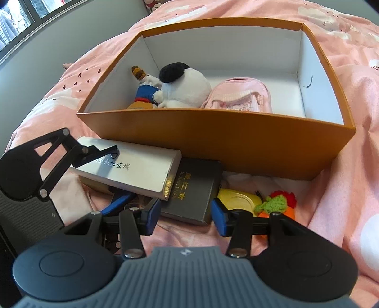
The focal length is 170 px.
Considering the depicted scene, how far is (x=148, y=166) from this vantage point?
0.19m

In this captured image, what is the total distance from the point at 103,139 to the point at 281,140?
0.21 metres

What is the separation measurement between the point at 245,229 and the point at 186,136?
0.11 metres

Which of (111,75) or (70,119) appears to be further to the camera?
(70,119)

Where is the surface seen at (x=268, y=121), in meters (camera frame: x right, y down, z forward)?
(0.060, -0.028, 0.119)

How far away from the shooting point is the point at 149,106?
244 mm

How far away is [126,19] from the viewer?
4.390 ft

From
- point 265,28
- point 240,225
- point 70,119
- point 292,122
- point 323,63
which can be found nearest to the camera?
point 240,225

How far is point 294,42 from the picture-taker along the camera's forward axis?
205mm

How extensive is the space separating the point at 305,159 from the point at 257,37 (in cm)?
21.5

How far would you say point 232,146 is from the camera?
6.47 inches

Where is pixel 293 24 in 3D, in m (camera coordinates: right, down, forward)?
(0.166, -0.209, 0.176)

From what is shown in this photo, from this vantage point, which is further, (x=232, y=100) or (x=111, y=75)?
(x=111, y=75)

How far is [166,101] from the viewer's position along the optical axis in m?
0.22

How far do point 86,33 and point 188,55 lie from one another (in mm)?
1453

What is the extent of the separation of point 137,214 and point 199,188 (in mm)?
100

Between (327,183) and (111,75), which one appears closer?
(327,183)

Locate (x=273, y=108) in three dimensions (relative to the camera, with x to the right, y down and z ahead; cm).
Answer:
(13.5, -8.0, 24.4)

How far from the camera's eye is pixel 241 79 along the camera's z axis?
0.23 meters

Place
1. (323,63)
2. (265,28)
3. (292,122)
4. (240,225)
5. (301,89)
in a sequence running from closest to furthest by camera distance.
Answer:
(240,225) → (292,122) → (323,63) → (265,28) → (301,89)

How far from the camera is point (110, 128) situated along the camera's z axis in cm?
19.5

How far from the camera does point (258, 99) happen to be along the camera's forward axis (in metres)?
0.19

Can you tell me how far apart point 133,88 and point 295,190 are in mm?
293
